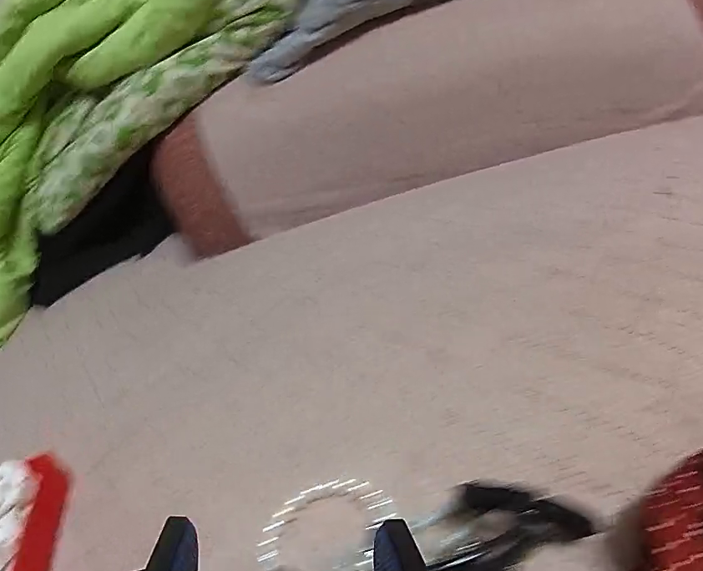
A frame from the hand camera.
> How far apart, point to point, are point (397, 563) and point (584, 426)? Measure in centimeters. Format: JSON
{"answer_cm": 17.4}
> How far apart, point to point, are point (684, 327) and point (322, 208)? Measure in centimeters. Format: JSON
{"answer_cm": 42.0}
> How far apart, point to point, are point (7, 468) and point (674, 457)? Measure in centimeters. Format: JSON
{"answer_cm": 41.2}
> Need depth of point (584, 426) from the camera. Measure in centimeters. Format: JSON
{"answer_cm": 22.9}
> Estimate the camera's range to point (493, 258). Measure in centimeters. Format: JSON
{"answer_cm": 37.8}
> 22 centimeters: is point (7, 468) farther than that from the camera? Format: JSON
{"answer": true}
